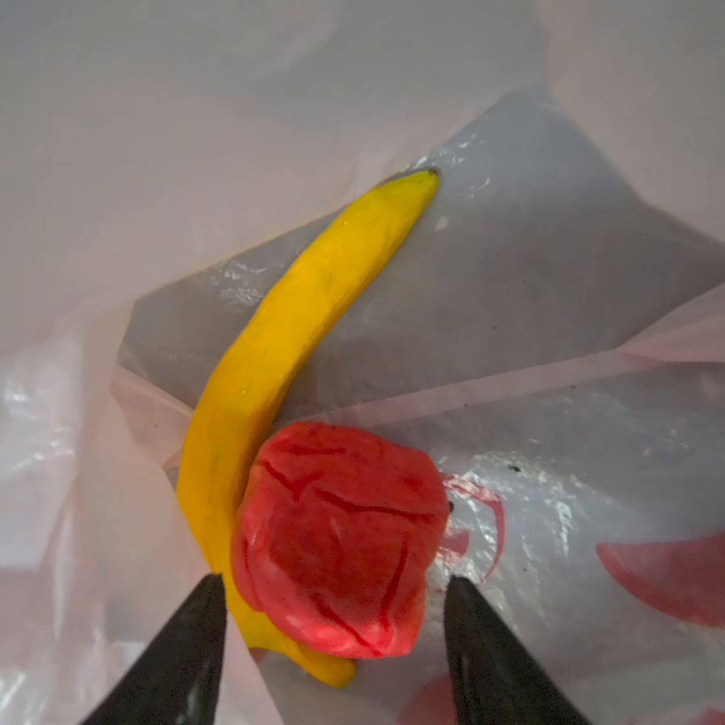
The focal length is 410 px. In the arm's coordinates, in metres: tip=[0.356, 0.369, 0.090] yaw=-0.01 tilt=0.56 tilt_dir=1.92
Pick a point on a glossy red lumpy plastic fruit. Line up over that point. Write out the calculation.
Glossy red lumpy plastic fruit: at (344, 512)
Going straight down, the gripper lands at: (346, 562)
Offset right in the image ~ -0.001 m
Offset up in the image ~ 0.012 m
Image right, in the arm's axes = (cos(yaw), sin(yaw)) = (cos(-0.01), sin(-0.01)) = (1.000, -0.010)
Image up, in the arm's axes = (-sin(yaw), cos(yaw)) = (0.010, 1.000)
Move = offset right * image right + offset up * image up = -0.001 * (1.000, -0.010) + 0.012 * (0.010, 1.000) = (-0.001, 0.012) m
Target = tip + move = (0.356, 0.369) + (-0.001, 0.012) = (0.355, 0.381) m
Length of the move = sqrt((-0.001)**2 + 0.012**2) = 0.012 m
Lined up to begin with (within 0.02 m)? 0.012 < 0.02, so yes
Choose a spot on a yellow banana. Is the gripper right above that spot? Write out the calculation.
Yellow banana: at (347, 255)
Going straight down, the gripper lands at: (346, 562)
Offset right in the image ~ -0.007 m
Offset up in the image ~ 0.093 m
Image right, in the arm's axes = (cos(yaw), sin(yaw)) = (cos(-0.01), sin(-0.01)) = (1.000, -0.010)
Image up, in the arm's axes = (-sin(yaw), cos(yaw)) = (0.010, 1.000)
Move = offset right * image right + offset up * image up = -0.007 * (1.000, -0.010) + 0.093 * (0.010, 1.000) = (-0.006, 0.093) m
Target = tip + move = (0.356, 0.369) + (-0.006, 0.093) = (0.350, 0.462) m
Length of the move = sqrt((-0.006)**2 + 0.093**2) = 0.093 m
Lined up (within 0.02 m)? 0.093 >= 0.02, so no
